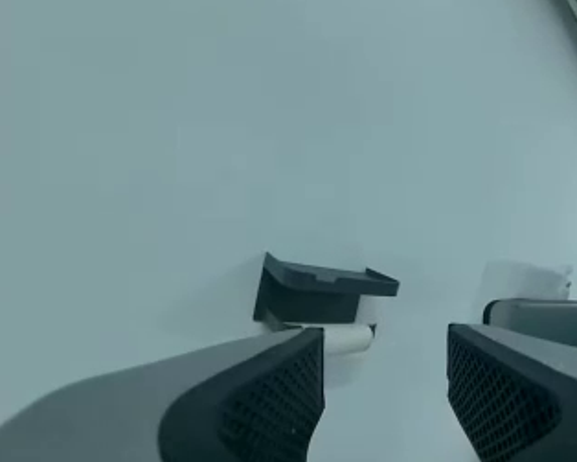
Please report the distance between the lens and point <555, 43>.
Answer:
approx. 26.8 inches
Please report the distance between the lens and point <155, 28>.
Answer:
approx. 12.4 inches
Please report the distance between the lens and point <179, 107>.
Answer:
approx. 13.6 inches
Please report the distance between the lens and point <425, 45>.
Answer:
approx. 17.7 inches
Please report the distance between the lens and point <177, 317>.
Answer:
approx. 14.9 inches
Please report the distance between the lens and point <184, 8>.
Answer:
approx. 12.6 inches
